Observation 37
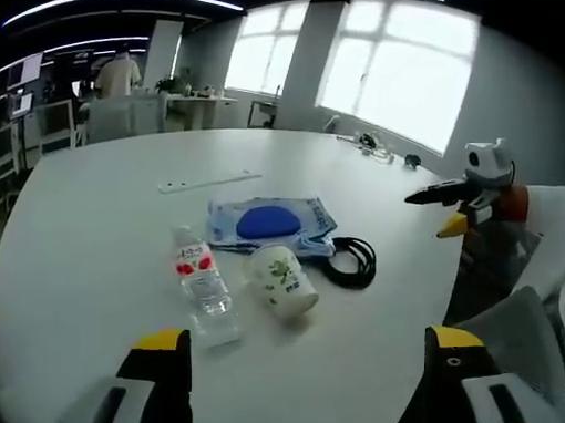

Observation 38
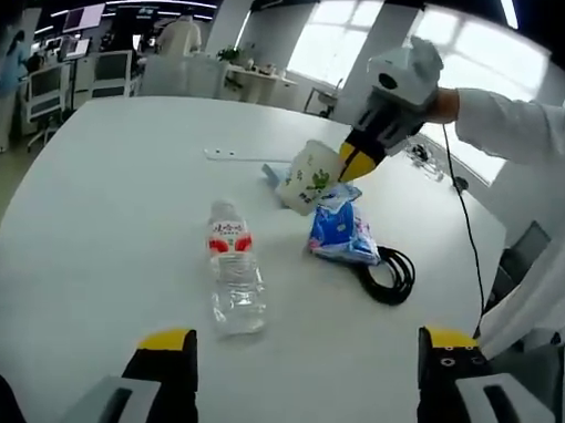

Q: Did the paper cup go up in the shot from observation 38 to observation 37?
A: no
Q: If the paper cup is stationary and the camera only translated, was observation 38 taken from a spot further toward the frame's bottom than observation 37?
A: yes
